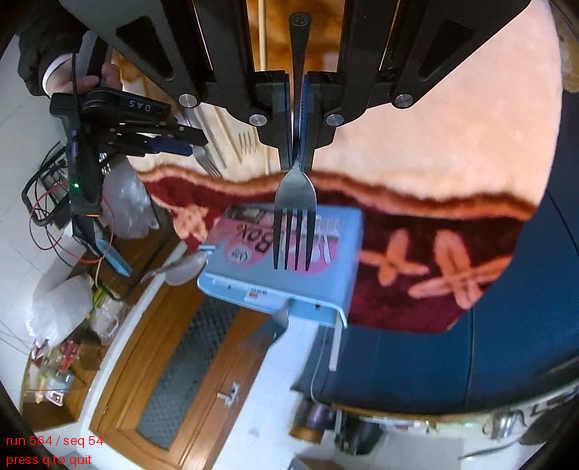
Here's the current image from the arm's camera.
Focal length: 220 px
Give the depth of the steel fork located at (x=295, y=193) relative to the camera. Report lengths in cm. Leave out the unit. 12.4
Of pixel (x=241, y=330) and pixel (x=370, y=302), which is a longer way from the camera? pixel (x=241, y=330)
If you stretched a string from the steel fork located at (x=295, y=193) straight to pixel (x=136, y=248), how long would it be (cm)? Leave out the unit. 86.6
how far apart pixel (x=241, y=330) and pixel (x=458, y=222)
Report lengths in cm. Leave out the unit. 143.1
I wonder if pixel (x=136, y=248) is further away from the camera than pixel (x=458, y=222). Yes
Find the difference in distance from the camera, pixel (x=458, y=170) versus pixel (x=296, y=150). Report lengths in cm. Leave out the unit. 4.1
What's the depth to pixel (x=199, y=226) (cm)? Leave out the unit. 38.7
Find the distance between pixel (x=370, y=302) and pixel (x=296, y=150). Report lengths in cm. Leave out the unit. 32.7
